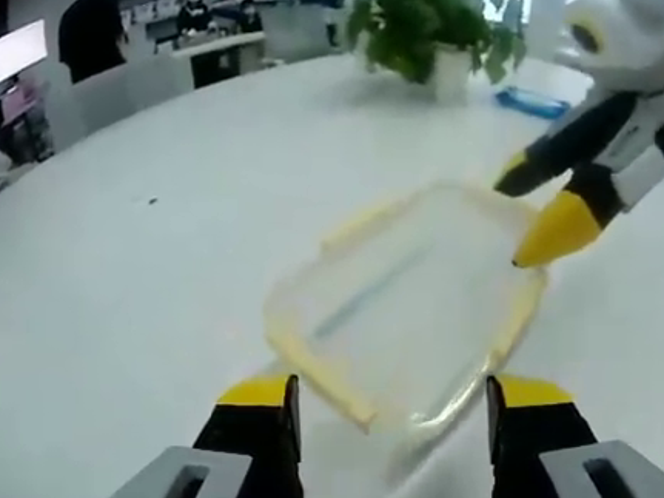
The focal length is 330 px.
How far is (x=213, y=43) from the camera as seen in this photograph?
2.301 meters

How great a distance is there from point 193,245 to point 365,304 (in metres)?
0.192

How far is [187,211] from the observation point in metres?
0.355

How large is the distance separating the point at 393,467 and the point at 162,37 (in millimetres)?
4290

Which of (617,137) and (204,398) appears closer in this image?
(617,137)

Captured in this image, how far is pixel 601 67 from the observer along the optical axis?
0.392 feet

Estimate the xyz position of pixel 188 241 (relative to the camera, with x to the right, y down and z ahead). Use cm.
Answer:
(-14.8, -0.6, 31.4)

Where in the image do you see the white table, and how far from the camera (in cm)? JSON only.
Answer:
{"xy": [120, 270], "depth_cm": 29.0}

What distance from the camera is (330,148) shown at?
1.451 ft

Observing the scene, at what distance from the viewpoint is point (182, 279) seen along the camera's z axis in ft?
0.899

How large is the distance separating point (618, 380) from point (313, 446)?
21.1 centimetres

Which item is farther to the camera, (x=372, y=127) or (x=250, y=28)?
(x=250, y=28)

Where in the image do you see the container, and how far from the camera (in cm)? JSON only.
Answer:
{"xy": [409, 304], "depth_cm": 20.9}

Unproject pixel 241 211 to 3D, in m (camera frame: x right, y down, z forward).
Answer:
(-0.099, -0.038, 0.344)

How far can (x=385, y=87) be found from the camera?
27.31 inches

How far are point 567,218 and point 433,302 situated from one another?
0.349 ft

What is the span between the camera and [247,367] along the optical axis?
0.683ft

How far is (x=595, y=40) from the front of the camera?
108mm

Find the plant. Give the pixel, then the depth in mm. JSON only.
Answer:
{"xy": [433, 17], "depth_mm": 450}

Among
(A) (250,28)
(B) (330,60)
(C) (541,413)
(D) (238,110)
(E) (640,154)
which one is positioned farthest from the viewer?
(A) (250,28)
